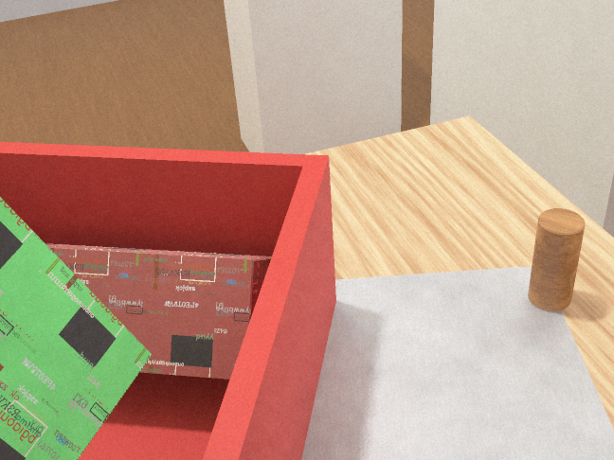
[INFO] depth of point (250, 378): 0.341m.
[INFO] Euclidean the cylinder seen at (555, 258)–point (530, 238): 0.099m.
[INFO] point (250, 378)–point (280, 298) distance: 0.053m.
[INFO] est. distance point (557, 280) to point (1, 282): 0.368m.
